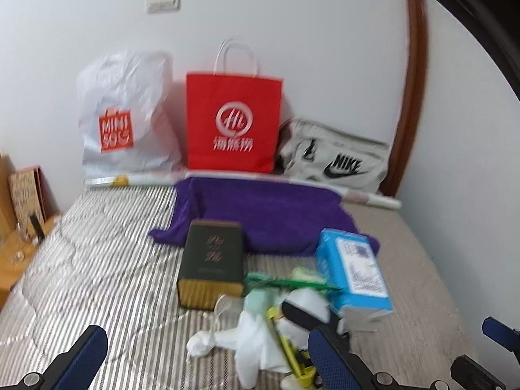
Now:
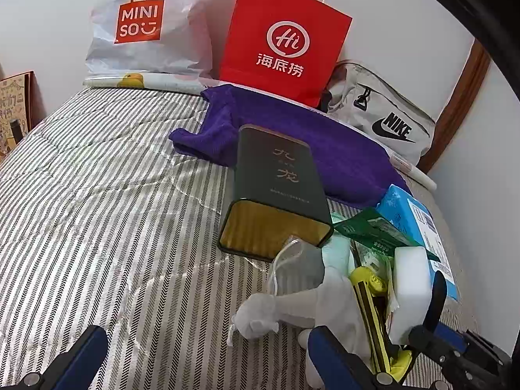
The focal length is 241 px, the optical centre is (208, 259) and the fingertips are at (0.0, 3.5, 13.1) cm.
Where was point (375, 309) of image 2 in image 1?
[283, 334]
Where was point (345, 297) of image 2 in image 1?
[254, 329]
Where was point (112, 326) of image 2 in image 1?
[120, 357]
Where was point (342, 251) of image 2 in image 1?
[259, 298]
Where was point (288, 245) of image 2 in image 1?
[218, 301]
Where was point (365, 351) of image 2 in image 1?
[274, 362]
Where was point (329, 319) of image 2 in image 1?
[242, 344]
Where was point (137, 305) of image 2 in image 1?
[134, 344]
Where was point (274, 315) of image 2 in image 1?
[210, 343]
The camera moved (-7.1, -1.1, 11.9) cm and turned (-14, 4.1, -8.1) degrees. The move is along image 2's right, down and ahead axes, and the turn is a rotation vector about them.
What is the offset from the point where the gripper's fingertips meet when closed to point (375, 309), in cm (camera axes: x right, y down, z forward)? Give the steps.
Match in image 1: (283, 334)
Lens distortion: too large to triangulate
Estimated depth: about 15.0 cm
Right of the camera: about 12.9 cm
Down from the camera: about 3.9 cm
From the fingertips = (right, down, depth) - fingertips = (12.9, 3.9, 15.0) - (0.0, 3.5, 13.1) = (12.9, 0.4, 1.9) cm
Between the fingers? no
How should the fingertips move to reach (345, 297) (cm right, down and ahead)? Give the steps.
Match in image 1: (254, 329)
Lens distortion: too large to triangulate
Estimated depth: about 14.9 cm
Right of the camera: about 9.7 cm
Down from the camera: about 2.7 cm
From the fingertips = (right, down, depth) - fingertips = (9.7, 2.7, 14.9) - (0.0, 3.5, 13.1) = (9.7, -0.8, 1.8) cm
Between the fingers? no
